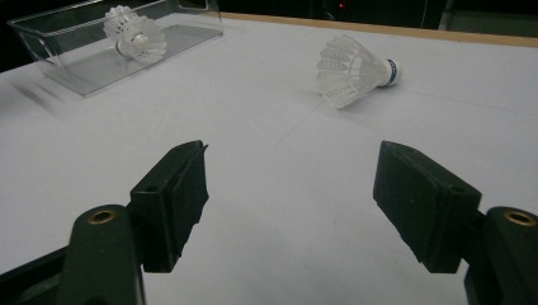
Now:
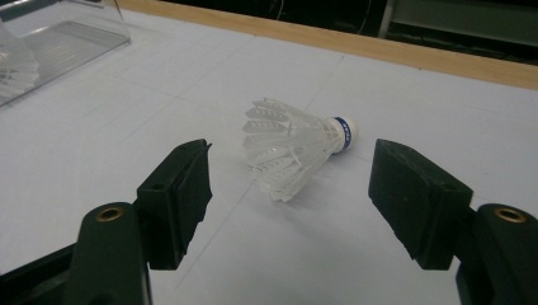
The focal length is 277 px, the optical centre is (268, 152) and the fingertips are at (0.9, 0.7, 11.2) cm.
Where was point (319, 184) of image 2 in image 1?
[371, 103]
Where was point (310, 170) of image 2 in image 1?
[363, 95]
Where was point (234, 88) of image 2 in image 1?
[304, 56]
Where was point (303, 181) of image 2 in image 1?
[359, 101]
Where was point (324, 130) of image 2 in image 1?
[377, 67]
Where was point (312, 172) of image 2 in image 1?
[365, 96]
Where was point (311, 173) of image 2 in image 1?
[364, 97]
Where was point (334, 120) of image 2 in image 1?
[386, 61]
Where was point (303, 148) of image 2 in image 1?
[359, 81]
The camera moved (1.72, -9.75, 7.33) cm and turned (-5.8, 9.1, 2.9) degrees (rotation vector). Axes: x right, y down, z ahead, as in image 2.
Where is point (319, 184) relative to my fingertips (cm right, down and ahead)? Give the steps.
In image 1: (371, 103)
Lens distortion: small
Corrected for the turn = (371, 103) rotated by (5.8, -9.1, -2.9) degrees = (322, 72)
Shift in y = 72 - 184 = -112 px
Pixels from centre = 72 - 152 = -80 px
Depth = (focal length * move down - pixels from centre * move ahead) / shift = (277 * (-9.75) - (-80) * 7.33) / (-112) = (-2700.75 - (-586.4)) / (-112) = -2114.35 / (-112) = 18.9 cm
Right of the camera = (x - centre x) * depth / focal length = (319 - 268) * 18.9 / 277 = 3.5 cm
Down from the camera = (y - centre y) * depth / focal length = (184 - 152) * 18.9 / 277 = 2.2 cm
From the fingertips = (right, down, depth) - fingertips = (3.5, 2.2, 18.9) - (0.9, 0.7, 11.2) = (2.6, 1.5, 7.7) cm
Between the fingers? no
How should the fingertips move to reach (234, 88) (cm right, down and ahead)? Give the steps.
In image 1: (304, 56)
Lens distortion: small
Corrected for the turn = (304, 56) rotated by (5.8, -9.1, -2.9) degrees = (255, 23)
Shift in y = 23 - 88 = -65 px
Pixels from centre = 23 - 152 = -129 px
Depth = (focal length * move down - pixels from centre * move ahead) / shift = (277 * (-9.75) - (-129) * 7.33) / (-65) = (-2700.75 - (-945.57)) / (-65) = -1755.18 / (-65) = 27.0 cm
Right of the camera = (x - centre x) * depth / focal length = (234 - 268) * 27.0 / 277 = -3.3 cm
Down from the camera = (y - centre y) * depth / focal length = (88 - 152) * 27.0 / 277 = -6.2 cm
From the fingertips = (right, down, depth) - fingertips = (-3.3, -6.2, 27.0) - (0.9, 0.7, 11.2) = (-4.2, -6.9, 15.8) cm
Between the fingers? no
